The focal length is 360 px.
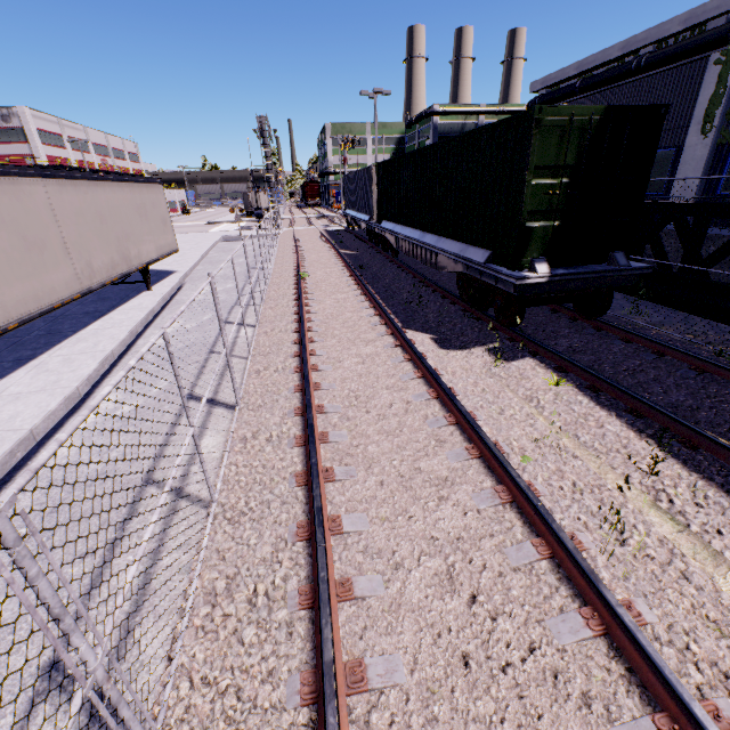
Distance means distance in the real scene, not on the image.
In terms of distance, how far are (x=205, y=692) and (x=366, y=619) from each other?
118 centimetres

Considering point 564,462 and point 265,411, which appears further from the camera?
point 265,411

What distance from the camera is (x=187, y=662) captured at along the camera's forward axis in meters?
2.69

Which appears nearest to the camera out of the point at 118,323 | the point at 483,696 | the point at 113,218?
the point at 483,696

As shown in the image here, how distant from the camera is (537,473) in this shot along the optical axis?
13.6 feet

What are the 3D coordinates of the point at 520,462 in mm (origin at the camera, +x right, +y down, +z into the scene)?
(1841, 1153, 4316)

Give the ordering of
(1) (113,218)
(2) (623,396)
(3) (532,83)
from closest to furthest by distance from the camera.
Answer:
(2) (623,396) → (1) (113,218) → (3) (532,83)

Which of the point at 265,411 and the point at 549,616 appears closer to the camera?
the point at 549,616

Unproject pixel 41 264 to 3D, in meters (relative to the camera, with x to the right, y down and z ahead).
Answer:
(-6.91, -2.16, 7.80)

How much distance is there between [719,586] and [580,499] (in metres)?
1.15

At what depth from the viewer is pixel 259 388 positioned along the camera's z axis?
6.38 m

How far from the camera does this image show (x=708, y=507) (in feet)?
12.2

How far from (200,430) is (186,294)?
10.8 metres

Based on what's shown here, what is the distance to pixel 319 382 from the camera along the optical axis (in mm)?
6195

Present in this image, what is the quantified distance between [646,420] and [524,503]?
104 inches

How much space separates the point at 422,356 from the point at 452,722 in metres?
5.00

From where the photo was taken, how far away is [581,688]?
2.39 metres

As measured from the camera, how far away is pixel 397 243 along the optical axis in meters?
14.7

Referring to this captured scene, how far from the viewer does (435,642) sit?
2662 mm

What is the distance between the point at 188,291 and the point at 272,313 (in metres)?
6.68

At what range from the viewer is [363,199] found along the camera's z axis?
21.3 metres

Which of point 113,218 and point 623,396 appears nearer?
point 623,396

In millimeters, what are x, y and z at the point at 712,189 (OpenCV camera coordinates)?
(11523, -5809, 12109)
